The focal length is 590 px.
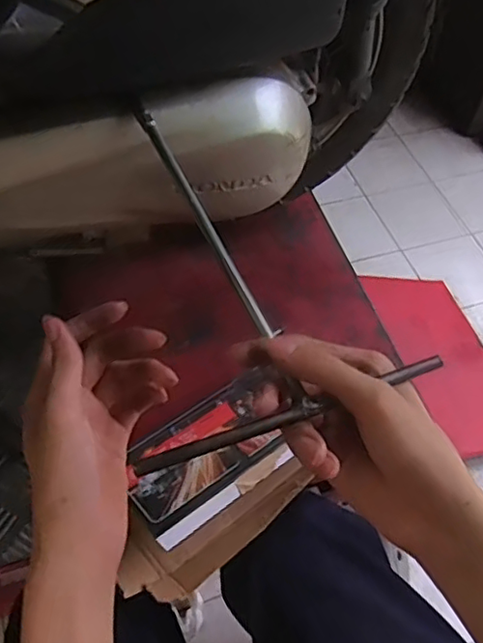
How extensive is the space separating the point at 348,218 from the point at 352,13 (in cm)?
105.6

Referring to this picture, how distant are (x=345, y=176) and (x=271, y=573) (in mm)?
1275

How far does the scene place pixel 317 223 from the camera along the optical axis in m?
0.842

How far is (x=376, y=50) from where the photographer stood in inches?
25.11

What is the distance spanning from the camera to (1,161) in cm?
43.1

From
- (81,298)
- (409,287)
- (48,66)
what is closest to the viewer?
(48,66)

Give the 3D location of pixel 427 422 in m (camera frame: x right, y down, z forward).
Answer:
(0.092, 0.050, 0.292)

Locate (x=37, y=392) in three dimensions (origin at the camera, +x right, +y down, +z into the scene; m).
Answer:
(-0.114, 0.040, 0.331)

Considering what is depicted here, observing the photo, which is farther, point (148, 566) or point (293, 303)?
point (293, 303)

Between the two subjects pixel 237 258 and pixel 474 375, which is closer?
pixel 237 258

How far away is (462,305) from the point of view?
137.7 cm

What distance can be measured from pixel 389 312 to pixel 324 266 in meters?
0.535

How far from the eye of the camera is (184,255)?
0.778 meters

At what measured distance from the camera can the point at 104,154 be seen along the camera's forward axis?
0.454 m

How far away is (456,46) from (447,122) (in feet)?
0.797

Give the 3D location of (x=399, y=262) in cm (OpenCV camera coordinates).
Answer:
(39.3, -14.8, 146.7)

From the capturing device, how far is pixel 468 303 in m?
1.376

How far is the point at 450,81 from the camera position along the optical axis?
1.649 metres

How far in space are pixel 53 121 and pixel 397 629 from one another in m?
0.481

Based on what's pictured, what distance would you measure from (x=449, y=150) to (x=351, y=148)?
1.131 metres

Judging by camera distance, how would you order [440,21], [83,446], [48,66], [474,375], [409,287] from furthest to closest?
[440,21] > [409,287] > [474,375] > [48,66] > [83,446]

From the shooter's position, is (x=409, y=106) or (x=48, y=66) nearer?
(x=48, y=66)

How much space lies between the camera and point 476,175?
1673mm
